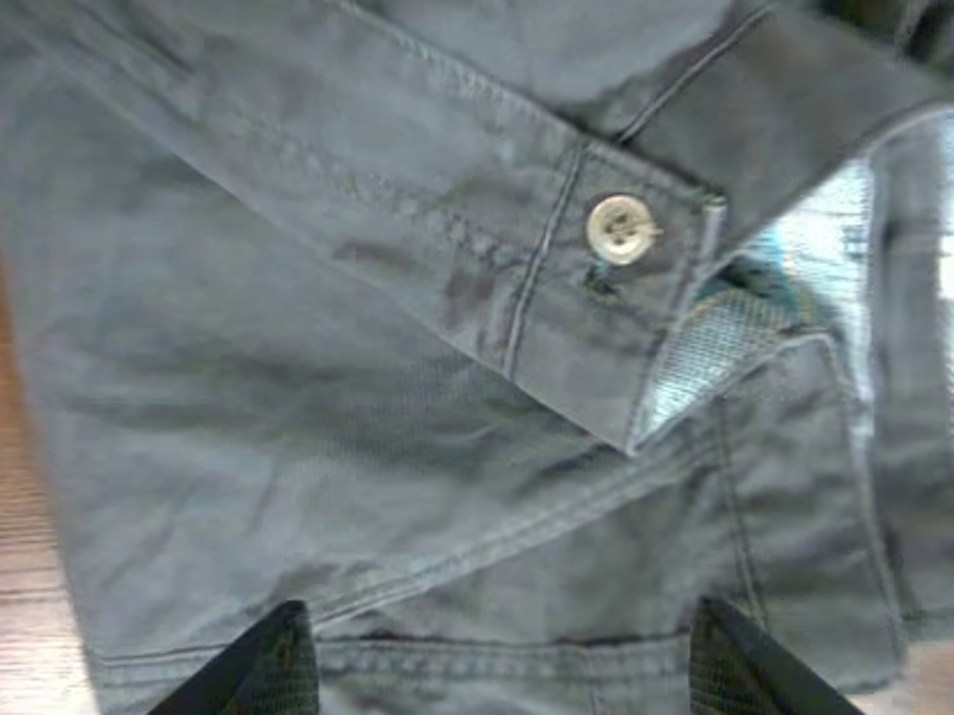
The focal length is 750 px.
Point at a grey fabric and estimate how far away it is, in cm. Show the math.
Location: (386, 415)
Edges: (19, 357), (952, 357)
Apparent span = 952 - 19 = 933 px
Physical span ≈ 26.0 cm
Depth = focal length × physical span / apparent span = 750 × 26.0 / 933 = 20.9 cm
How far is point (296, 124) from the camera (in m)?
0.179
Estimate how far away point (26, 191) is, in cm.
20.3
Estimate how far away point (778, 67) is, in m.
0.154
